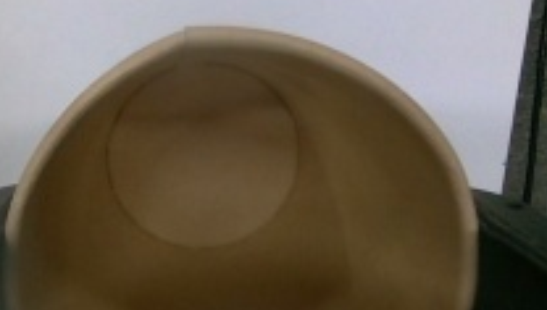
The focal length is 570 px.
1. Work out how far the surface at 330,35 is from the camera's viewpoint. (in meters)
0.318 m
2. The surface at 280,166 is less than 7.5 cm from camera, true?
no
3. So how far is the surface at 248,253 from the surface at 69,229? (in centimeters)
6.4 cm
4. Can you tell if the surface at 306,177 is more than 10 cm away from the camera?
yes
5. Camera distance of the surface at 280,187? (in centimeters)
17.4 cm
